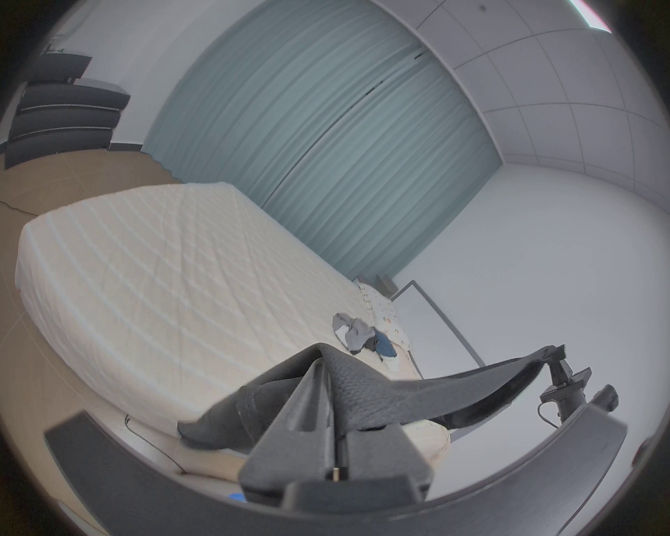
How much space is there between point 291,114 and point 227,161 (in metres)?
0.734

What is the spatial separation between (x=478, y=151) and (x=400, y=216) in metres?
1.365

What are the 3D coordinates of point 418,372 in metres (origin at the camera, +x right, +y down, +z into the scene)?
(0.660, 0.816, 1.214)

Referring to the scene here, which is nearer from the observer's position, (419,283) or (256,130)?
(256,130)

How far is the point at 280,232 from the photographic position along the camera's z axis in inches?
53.47

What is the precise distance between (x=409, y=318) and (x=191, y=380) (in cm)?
171.2

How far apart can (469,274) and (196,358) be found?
1.887 meters

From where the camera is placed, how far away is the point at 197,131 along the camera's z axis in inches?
47.93

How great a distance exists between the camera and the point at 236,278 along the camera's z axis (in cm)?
62.9

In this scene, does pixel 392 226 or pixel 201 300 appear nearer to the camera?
pixel 201 300

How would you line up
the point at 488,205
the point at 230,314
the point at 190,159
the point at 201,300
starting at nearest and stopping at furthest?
the point at 201,300, the point at 230,314, the point at 190,159, the point at 488,205

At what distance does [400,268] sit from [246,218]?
1.828 metres

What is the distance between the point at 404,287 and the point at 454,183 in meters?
1.365

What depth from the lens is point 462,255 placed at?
5.171 feet

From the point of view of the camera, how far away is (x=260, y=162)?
4.830 feet

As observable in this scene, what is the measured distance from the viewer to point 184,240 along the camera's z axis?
53.5 cm

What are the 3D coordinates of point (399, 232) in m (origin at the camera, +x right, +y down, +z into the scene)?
(0.751, -0.395, 1.971)

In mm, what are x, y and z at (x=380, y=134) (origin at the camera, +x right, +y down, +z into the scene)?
(452, -1280, 1475)

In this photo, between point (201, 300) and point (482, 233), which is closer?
point (201, 300)

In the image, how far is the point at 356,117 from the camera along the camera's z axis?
1381 mm

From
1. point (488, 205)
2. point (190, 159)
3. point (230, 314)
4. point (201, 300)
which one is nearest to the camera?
point (201, 300)

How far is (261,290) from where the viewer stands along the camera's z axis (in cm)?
69.2

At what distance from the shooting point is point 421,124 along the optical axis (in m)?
1.438
